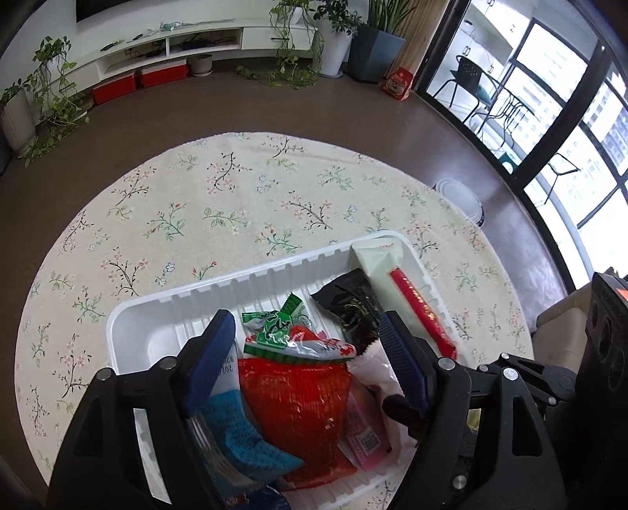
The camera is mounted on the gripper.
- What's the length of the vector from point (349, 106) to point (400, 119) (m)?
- ~0.408 m
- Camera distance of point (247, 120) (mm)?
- It's roughly 1078 mm from the lens.
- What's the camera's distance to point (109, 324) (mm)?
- Somewhere near 125 mm.
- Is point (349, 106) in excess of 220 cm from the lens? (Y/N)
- N
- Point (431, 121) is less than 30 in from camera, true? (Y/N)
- N
